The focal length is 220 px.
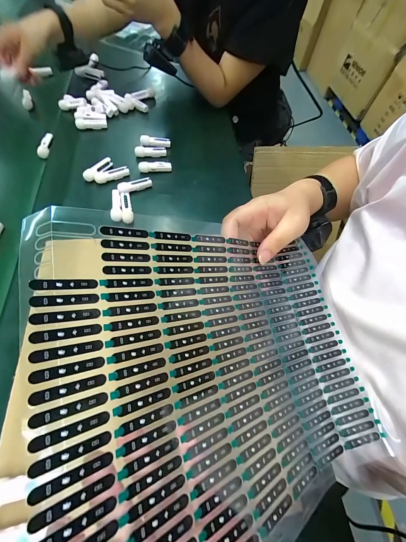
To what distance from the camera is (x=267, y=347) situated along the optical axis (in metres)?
0.197

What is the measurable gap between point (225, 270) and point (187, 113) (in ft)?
1.913

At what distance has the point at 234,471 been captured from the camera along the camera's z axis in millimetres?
139

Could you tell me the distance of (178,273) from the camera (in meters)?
0.172

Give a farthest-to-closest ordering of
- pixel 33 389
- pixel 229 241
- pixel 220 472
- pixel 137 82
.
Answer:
1. pixel 137 82
2. pixel 229 241
3. pixel 220 472
4. pixel 33 389

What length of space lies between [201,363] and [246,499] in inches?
3.26

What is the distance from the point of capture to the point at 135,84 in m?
0.645

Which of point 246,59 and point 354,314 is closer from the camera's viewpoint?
point 354,314

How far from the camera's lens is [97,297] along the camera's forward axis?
0.428 ft

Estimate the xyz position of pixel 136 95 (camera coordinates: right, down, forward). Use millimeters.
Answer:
(-167, -444, 550)

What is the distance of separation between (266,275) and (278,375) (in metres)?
0.096

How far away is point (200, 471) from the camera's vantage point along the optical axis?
12.9 centimetres

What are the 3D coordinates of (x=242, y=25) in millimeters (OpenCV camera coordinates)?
(78, -487, 431)

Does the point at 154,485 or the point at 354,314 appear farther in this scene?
the point at 354,314

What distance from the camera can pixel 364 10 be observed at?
3.970 ft

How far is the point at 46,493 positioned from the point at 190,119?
73.0 cm

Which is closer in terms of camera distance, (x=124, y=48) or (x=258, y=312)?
(x=258, y=312)

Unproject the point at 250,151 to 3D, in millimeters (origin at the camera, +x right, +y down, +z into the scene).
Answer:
(166, -415, 755)

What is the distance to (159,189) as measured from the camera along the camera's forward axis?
16.84 inches

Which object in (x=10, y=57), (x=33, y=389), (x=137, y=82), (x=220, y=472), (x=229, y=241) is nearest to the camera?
(x=33, y=389)

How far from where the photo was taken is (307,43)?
1569 millimetres

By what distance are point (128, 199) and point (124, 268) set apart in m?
0.291

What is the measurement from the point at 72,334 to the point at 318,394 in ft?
0.693
